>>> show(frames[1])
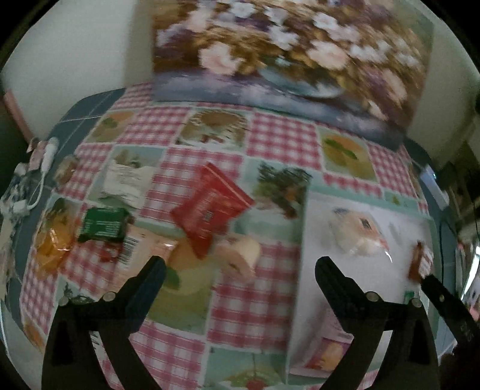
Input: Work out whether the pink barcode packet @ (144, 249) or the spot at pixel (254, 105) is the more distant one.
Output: spot at pixel (254, 105)
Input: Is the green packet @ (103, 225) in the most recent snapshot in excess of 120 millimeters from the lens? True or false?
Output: True
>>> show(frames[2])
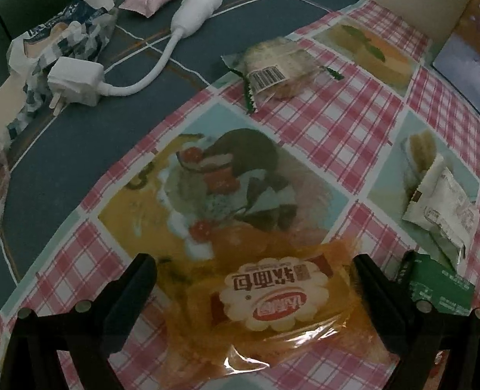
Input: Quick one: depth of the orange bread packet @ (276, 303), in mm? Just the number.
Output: 86
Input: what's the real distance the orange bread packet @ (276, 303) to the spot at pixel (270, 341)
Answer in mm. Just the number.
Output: 17
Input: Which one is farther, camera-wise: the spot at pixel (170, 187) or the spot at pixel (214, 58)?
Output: spot at pixel (214, 58)
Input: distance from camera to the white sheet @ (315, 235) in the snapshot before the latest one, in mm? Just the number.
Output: 211
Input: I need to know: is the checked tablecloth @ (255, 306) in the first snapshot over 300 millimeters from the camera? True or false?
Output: False
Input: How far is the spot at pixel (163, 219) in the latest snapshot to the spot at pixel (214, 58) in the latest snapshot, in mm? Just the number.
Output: 144
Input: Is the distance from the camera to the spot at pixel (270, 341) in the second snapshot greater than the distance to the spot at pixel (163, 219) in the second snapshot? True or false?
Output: False
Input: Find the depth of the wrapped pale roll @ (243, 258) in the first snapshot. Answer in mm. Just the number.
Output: 160
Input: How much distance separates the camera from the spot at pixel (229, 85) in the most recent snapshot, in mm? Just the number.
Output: 170
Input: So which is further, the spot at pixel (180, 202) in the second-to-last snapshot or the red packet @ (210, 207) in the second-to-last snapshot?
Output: spot at pixel (180, 202) in the second-to-last snapshot
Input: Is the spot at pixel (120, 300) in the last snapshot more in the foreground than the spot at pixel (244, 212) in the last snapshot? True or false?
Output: True
